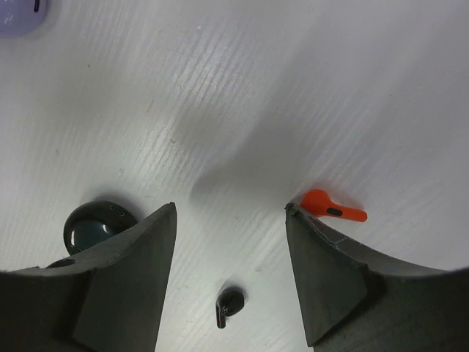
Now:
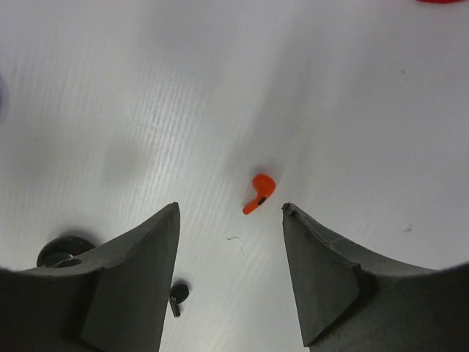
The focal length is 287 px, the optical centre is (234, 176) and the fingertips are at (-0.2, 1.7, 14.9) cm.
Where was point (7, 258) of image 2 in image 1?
[30, 206]
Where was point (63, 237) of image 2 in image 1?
[100, 202]
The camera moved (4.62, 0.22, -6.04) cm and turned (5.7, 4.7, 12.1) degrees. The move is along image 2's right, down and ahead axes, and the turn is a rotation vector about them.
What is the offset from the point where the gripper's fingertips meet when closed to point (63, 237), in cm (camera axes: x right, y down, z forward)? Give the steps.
Match in image 1: (100, 202)
Lens distortion: small
Corrected for the turn = (100, 202) rotated by (-5.7, -4.7, -12.1) degrees = (80, 265)
Disparity in y = 265 - 237 = 28 px
Pixels from centre = 265 - 176 = 89 px
Depth = (focal length · move down - pixels from centre · move ahead) / disparity = (287 · 0.22 - 89 · (-6.04)) / 28 = (63.14 - (-537.56)) / 28 = 600.7 / 28 = 21.5 cm
Right of the camera ≈ -13.0 cm
Down from the camera ≈ 4.6 cm
From the fingertips = (right, down, depth) - fingertips = (-13.0, 4.6, 21.5) - (-0.2, 1.7, 14.9) = (-12.8, 2.9, 6.6) cm
Between the fingers? no
